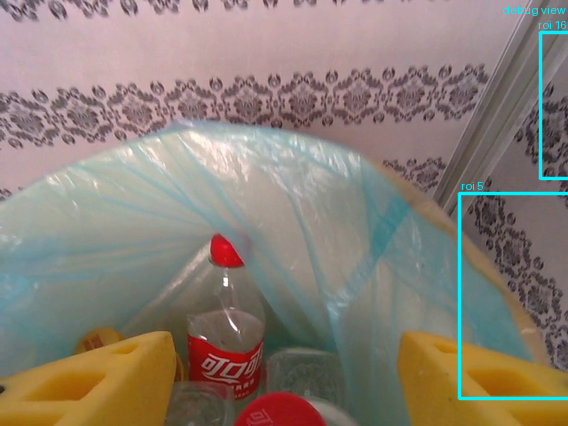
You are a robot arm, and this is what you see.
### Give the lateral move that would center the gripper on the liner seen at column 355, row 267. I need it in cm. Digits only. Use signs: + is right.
+4.5

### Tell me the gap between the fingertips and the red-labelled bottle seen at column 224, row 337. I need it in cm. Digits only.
18.6

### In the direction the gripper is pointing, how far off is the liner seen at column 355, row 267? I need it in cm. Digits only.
11.6

